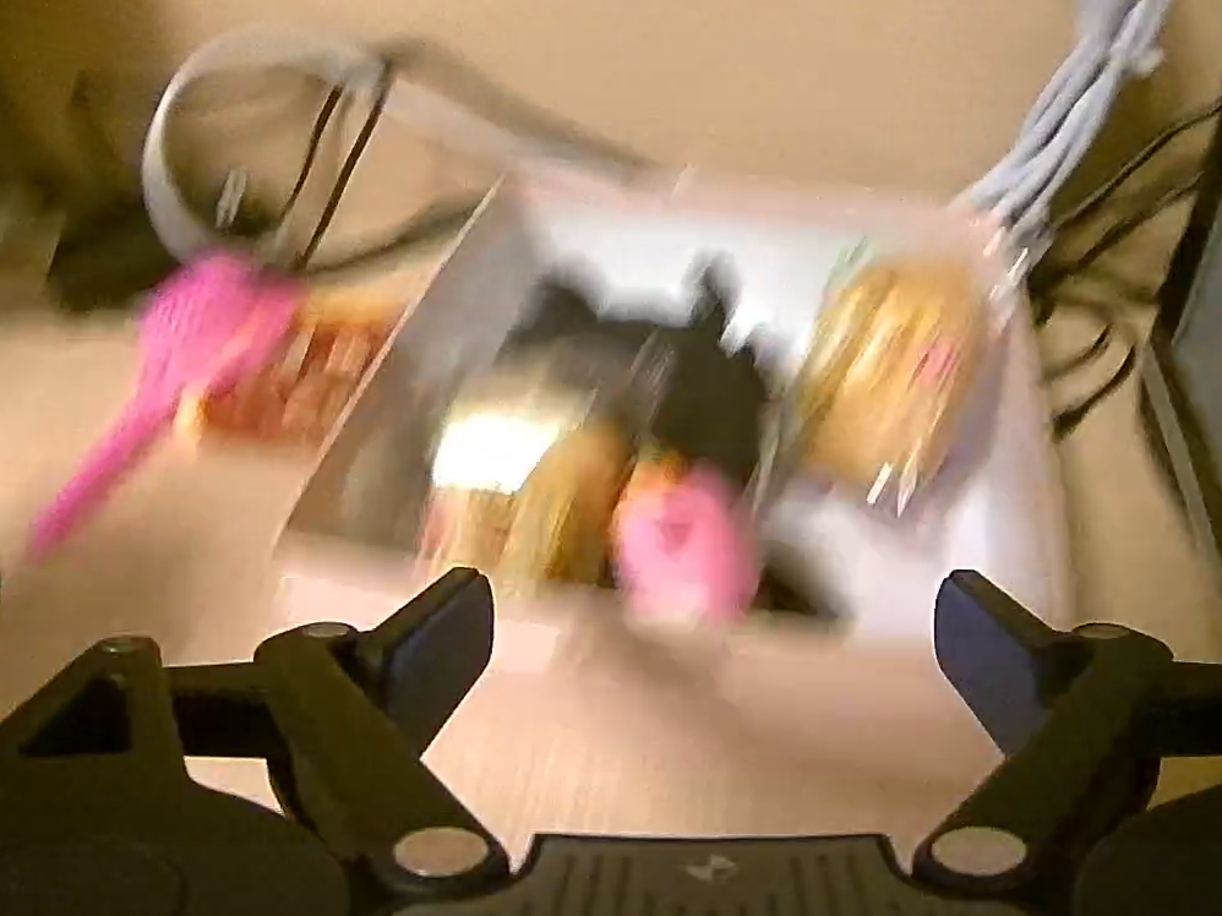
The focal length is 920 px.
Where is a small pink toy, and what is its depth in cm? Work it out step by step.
Position in the image: (682, 538)
Edge pixels: (612, 544), (756, 544)
Span in pixels = 756 - 612 = 144 px
Actual span ≈ 3.6 cm
Distance from the camera = focal length * actual span / span in pixels = 920 * 3.6 / 144 = 23.0 cm
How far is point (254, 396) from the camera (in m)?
0.33
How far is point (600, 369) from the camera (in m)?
0.25
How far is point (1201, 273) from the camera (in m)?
0.30
